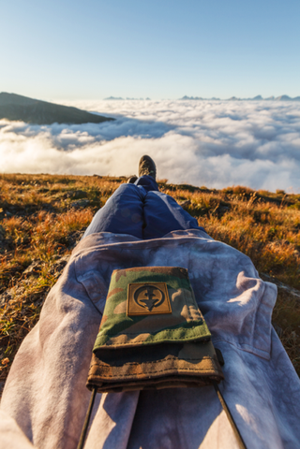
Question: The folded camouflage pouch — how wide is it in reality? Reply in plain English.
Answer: 14.4 centimetres, roughly.

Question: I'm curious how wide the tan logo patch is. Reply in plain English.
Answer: Something like 5.5 centimetres.

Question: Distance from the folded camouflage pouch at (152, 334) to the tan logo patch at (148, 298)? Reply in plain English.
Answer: Straight line: 4.7 centimetres.

